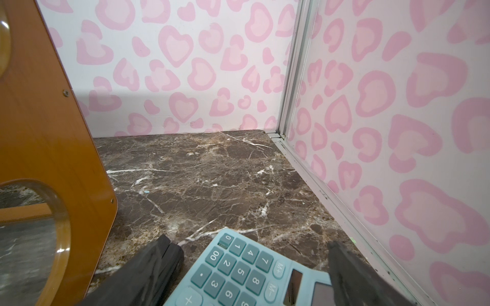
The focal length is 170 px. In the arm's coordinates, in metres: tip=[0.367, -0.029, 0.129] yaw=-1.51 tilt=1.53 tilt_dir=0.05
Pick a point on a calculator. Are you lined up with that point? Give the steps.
Calculator: at (239, 273)
Where the gripper would land, going straight down: below the image
Offset right in the image ≈ 0.000 m
Offset up in the image ≈ 0.037 m
Image right, in the arm's axes = (cos(yaw), sin(yaw)) = (cos(-1.51), sin(-1.51)) = (0.061, -0.998)
Image up, in the arm's axes = (-sin(yaw), cos(yaw)) = (0.998, 0.061)
Move = offset right × image right + offset up × image up = 0.000 × (0.061, -0.998) + 0.037 × (0.998, 0.061) = (0.037, 0.002) m
New position = tip + move = (0.367, -0.029) + (0.037, 0.002) = (0.404, -0.027) m
Length of the move = √(0.037² + 0.002²) = 0.037 m
Lined up (within 0.02 m)? 0.037 ≥ 0.02, so no
